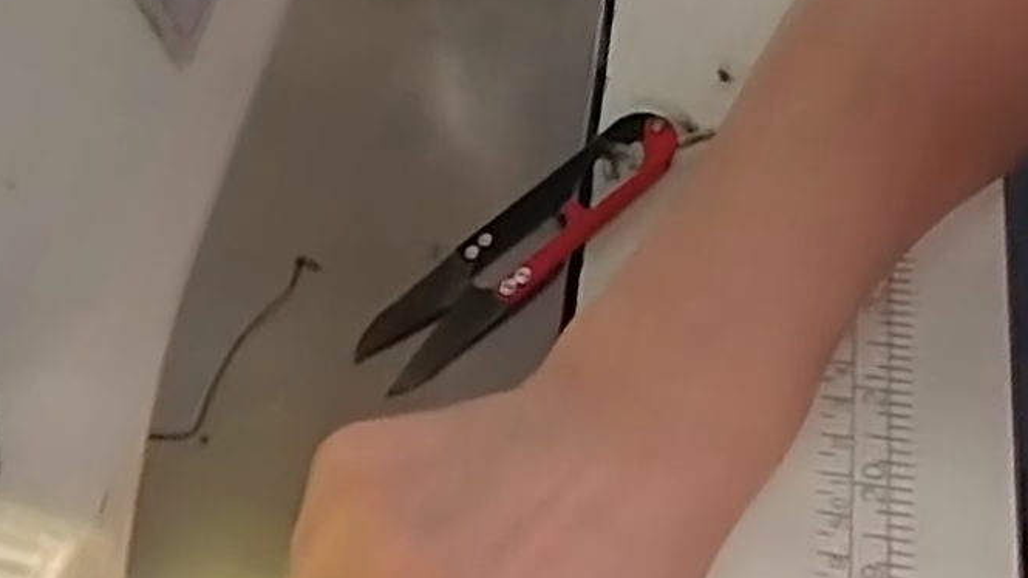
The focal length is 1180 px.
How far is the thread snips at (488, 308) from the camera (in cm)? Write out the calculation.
Opposite edges: (363, 361), (659, 114)
Real size ≈ 10.4 cm
Size in pixels = √((659 − 363)² + (361 − 114)²) = 386 px
Distance from the camera = focal length × real size / size in pixels = 1180 × 10.4 / 386 = 31.8 cm
